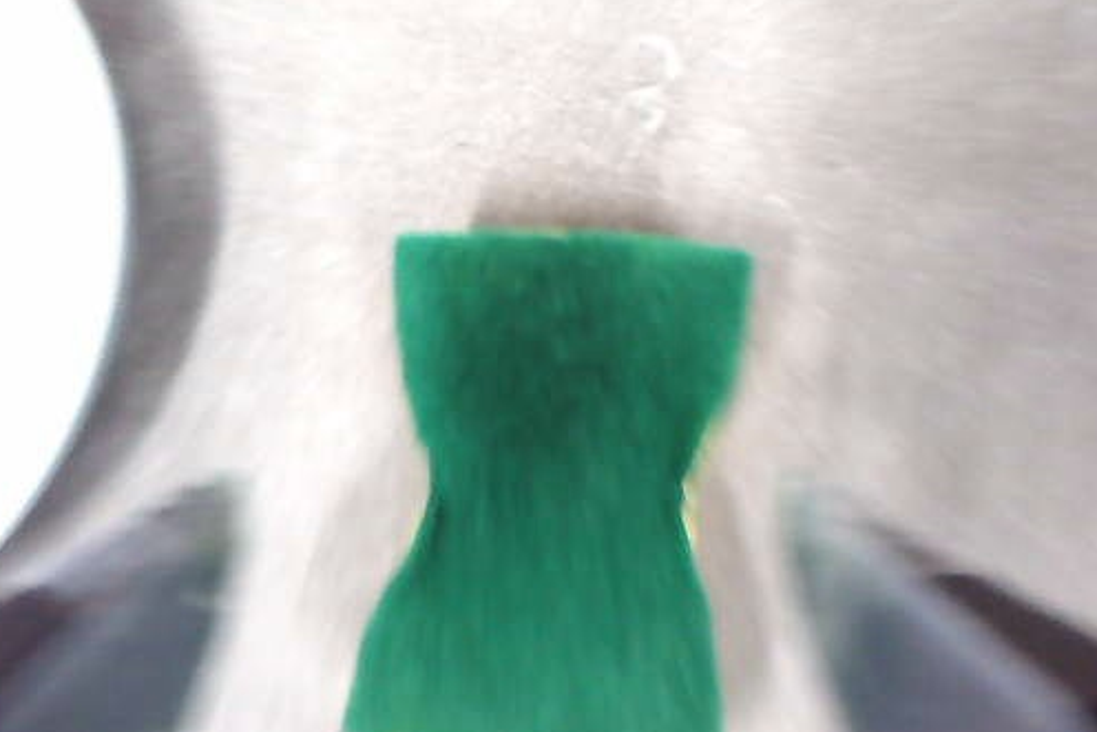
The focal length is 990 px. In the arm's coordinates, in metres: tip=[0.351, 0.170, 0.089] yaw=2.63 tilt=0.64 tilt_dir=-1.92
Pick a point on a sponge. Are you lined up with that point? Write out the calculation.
Sponge: at (562, 516)
Going straight down, the gripper lands at: (542, 512)
Error right in the picture ≈ 0.004 m
Error up in the picture ≈ -0.001 m
Picture right, in the arm's axes = (cos(yaw), sin(yaw)) = (cos(2.63), sin(2.63)) = (-0.872, 0.490)
Picture up, in the arm's axes = (-sin(yaw), cos(yaw)) = (-0.490, -0.872)
Move = error right × picture right + error up × picture up = 0.004 × (-0.872, 0.490) + (-0.001) × (-0.490, -0.872) = (-0.003, 0.003) m
Goal = tip + move = (0.351, 0.170) + (-0.003, 0.003) = (0.348, 0.173) m
Length of the move = √((-0.003)² + 0.003²) = 0.004 m
Lined up (within 0.02 m)? 0.004 < 0.02, so yes
